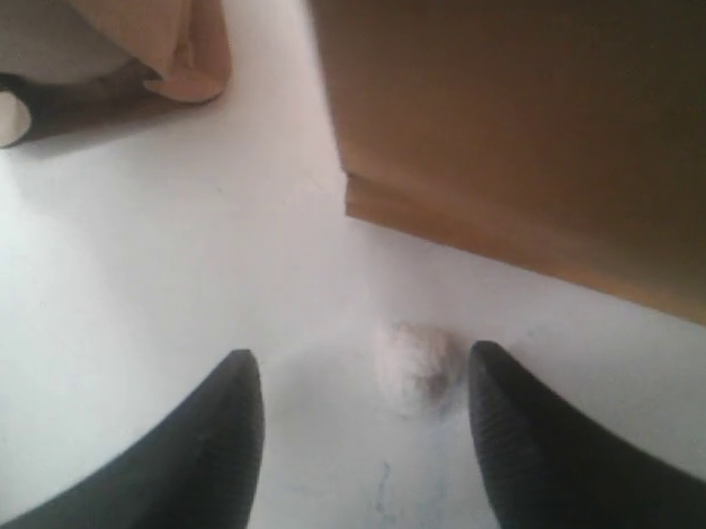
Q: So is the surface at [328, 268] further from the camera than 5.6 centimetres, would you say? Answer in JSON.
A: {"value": true}
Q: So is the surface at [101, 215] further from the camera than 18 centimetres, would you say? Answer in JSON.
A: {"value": false}
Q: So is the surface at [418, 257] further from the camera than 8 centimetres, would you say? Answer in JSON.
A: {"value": true}
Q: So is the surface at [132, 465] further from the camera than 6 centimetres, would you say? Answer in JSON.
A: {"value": true}
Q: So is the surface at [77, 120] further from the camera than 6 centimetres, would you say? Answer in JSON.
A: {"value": true}
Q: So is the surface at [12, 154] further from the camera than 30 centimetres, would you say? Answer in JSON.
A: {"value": false}
